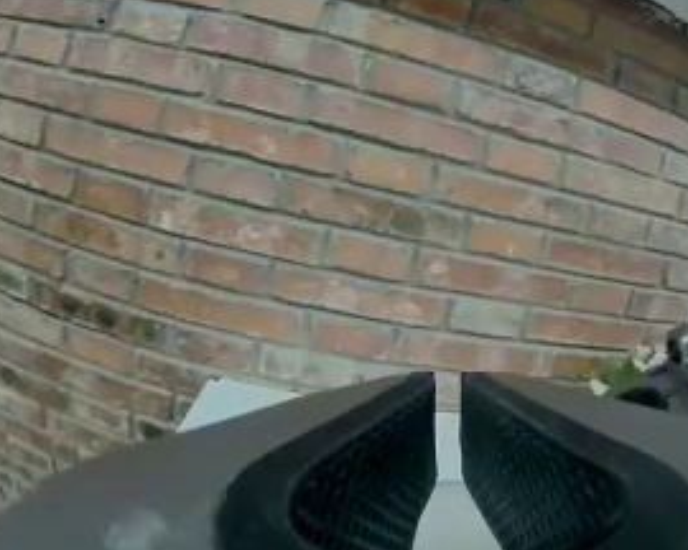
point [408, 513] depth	10.7 centimeters.
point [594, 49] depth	40.4 centimeters.
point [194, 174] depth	48.1 centimeters.
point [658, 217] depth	47.1 centimeters.
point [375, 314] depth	52.5 centimeters.
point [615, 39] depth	39.5 centimeters.
